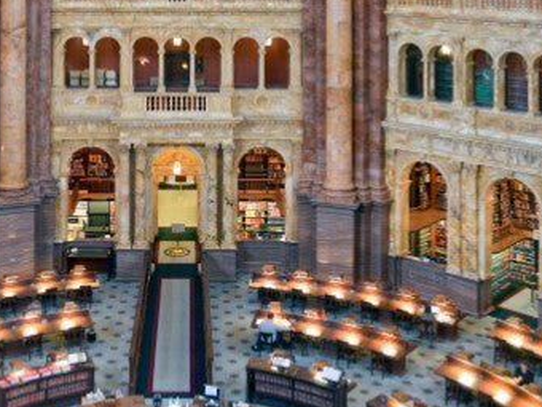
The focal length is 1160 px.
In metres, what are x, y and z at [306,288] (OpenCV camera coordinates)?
(1.05, 2.49, 34.34)

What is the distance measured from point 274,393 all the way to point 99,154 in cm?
1580

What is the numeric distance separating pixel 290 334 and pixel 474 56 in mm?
9754

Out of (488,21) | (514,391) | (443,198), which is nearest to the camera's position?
(514,391)

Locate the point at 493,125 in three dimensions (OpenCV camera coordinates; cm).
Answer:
(623, -218, 3334)

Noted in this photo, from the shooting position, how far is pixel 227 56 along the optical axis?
119 feet

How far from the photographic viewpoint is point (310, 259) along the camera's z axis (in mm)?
37329

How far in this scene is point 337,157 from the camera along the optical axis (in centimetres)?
3598

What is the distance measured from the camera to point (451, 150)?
34.4 metres

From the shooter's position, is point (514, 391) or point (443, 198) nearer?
point (514, 391)

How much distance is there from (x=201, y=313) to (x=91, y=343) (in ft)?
11.8

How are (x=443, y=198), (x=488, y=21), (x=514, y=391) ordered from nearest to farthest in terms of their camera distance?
1. (x=514, y=391)
2. (x=488, y=21)
3. (x=443, y=198)

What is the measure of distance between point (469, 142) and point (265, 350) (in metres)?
8.67

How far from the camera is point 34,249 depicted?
3621 cm

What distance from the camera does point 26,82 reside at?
1393 inches

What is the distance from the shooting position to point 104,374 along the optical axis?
28.7 metres

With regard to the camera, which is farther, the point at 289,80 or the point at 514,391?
the point at 289,80

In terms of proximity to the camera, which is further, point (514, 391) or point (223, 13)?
point (223, 13)

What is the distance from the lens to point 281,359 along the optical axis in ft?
88.7

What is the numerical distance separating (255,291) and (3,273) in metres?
7.88

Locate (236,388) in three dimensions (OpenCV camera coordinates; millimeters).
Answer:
(-824, 4478, 27973)

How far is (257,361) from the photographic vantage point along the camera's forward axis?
1070 inches

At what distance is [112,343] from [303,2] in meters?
12.2
